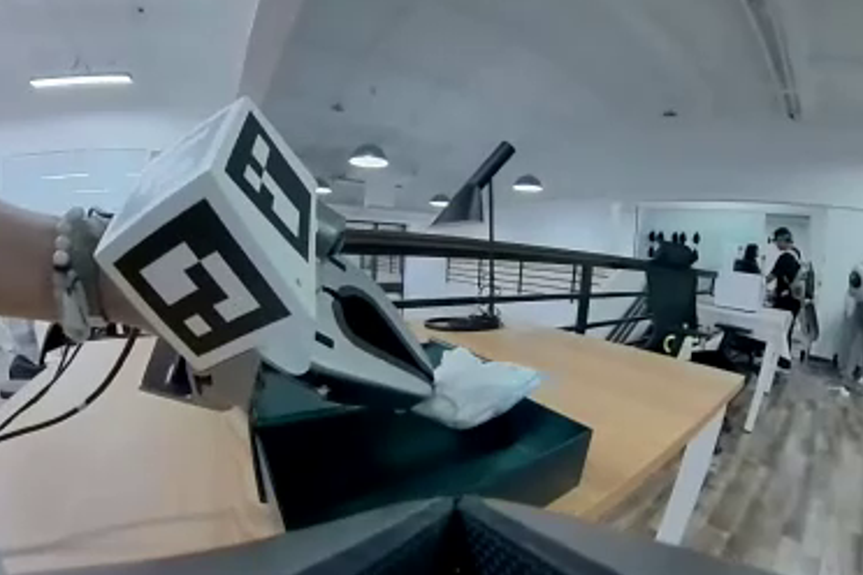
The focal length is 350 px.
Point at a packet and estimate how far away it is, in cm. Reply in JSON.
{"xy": [481, 390], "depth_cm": 24.3}
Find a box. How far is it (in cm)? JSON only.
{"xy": [411, 455], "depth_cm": 32.8}
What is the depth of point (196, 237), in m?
0.105
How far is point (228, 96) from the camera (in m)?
3.581
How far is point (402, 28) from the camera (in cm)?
309.5
